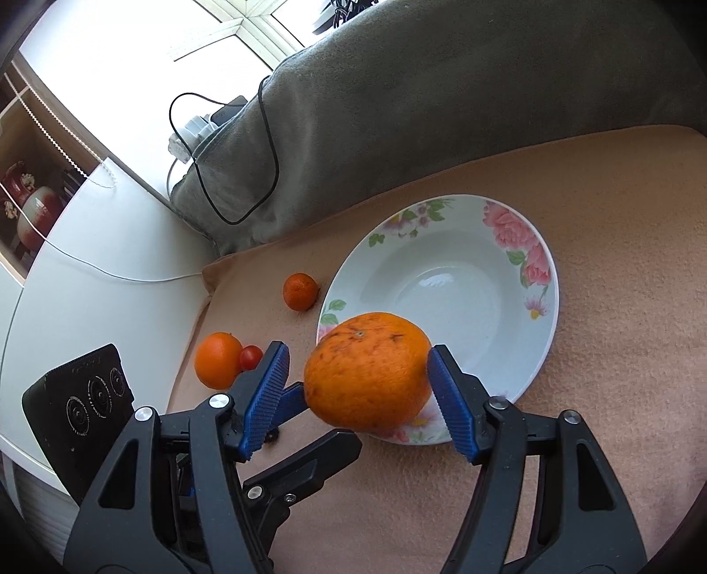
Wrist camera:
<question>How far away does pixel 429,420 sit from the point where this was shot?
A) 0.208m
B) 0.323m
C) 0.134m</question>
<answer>C) 0.134m</answer>
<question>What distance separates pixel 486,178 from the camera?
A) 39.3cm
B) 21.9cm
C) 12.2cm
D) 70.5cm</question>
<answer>B) 21.9cm</answer>
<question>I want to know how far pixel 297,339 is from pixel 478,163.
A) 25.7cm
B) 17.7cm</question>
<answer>A) 25.7cm</answer>
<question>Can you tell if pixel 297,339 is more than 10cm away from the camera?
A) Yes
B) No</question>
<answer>A) Yes</answer>
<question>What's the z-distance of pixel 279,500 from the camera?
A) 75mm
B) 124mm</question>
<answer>A) 75mm</answer>
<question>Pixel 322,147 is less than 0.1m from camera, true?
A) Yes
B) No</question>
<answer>B) No</answer>
